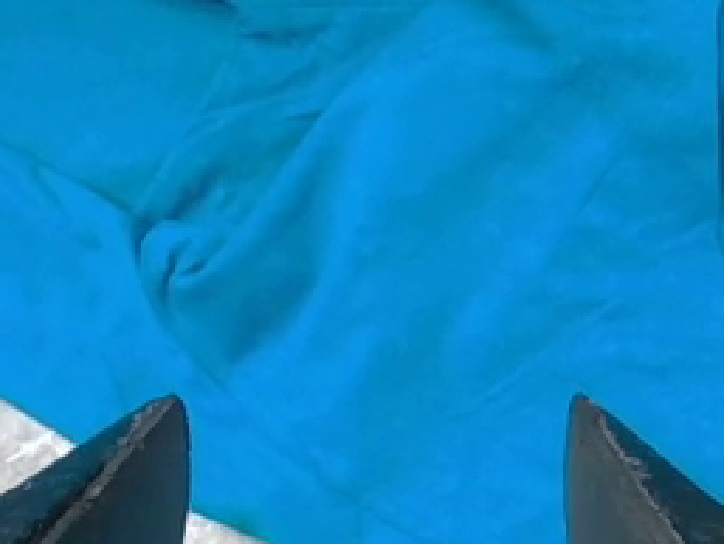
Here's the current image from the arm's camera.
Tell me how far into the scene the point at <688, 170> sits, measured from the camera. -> 29 cm
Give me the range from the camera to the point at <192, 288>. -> 32 cm
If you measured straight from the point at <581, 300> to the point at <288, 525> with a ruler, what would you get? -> 10 cm
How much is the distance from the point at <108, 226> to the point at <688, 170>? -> 17 cm
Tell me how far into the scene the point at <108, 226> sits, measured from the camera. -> 33 cm
